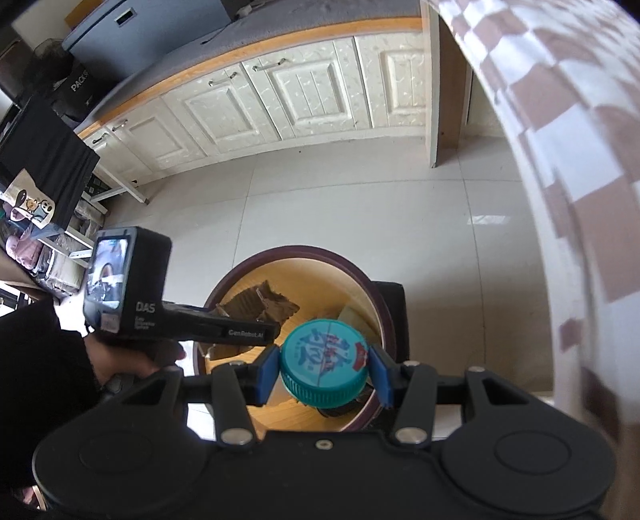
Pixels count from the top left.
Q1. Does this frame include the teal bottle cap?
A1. Yes.

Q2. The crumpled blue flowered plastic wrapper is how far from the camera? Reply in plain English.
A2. I don't see any crumpled blue flowered plastic wrapper in this image.

